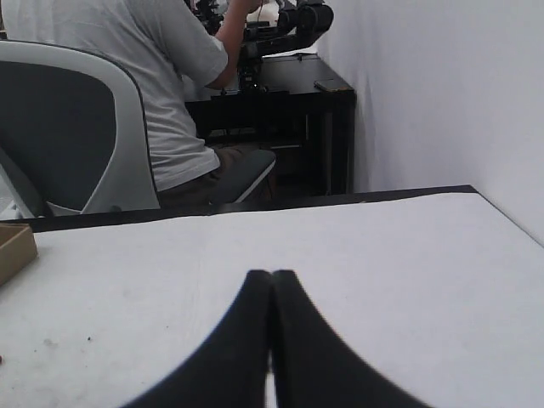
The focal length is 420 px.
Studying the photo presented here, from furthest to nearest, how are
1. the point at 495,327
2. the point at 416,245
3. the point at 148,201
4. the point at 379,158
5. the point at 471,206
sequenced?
the point at 379,158, the point at 148,201, the point at 471,206, the point at 416,245, the point at 495,327

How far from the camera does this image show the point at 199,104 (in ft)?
4.50

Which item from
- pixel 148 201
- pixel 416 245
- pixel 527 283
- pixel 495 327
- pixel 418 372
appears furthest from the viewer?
pixel 148 201

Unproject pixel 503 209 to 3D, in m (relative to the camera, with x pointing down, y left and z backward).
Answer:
(0.032, -0.308, -0.562)

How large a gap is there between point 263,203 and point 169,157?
0.36 meters

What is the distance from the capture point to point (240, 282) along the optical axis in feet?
1.48

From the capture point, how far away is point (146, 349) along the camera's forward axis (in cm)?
37.2

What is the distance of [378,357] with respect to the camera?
34.9 centimetres

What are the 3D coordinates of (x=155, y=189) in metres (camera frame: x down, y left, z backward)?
(0.007, 0.237, -0.830)

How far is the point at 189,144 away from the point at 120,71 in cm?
29.4

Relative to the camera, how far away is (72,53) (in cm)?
64.9

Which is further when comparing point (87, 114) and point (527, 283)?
point (87, 114)

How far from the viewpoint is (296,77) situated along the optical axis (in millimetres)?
1614

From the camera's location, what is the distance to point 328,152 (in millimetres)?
1526

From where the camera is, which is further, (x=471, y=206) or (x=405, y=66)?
(x=405, y=66)

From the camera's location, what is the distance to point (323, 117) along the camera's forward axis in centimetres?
156.2

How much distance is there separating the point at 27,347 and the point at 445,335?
0.38m

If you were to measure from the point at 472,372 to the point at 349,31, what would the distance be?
4.088ft

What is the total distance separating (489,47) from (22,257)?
0.65 m

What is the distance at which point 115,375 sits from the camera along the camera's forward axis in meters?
0.35

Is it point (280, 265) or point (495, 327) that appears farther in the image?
point (280, 265)

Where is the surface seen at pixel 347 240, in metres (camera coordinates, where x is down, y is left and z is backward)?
(0.068, -0.091, -0.517)

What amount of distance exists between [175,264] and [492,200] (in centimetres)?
44.1
